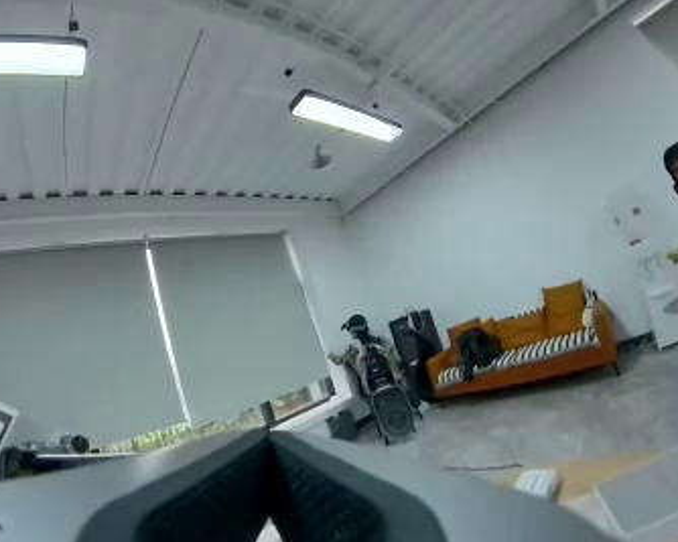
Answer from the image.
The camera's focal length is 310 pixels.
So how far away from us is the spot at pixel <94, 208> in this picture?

216 centimeters

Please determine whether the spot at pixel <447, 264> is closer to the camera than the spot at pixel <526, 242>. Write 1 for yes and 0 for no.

0

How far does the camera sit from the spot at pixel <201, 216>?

300 centimeters

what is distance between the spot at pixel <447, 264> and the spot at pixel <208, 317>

277 centimeters

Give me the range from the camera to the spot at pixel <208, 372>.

263 centimeters

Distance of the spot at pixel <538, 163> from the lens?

285 centimeters

